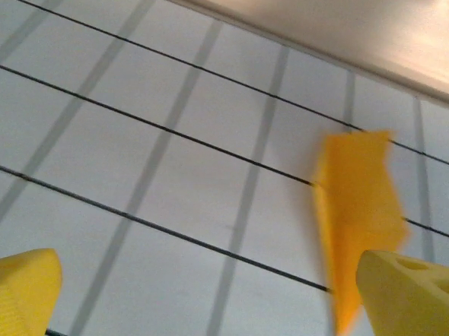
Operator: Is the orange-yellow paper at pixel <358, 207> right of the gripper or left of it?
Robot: right
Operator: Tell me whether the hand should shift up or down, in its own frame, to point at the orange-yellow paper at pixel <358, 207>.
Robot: down
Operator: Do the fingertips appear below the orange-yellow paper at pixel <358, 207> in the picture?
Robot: yes
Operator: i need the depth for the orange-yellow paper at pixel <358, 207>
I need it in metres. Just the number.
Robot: 0.295
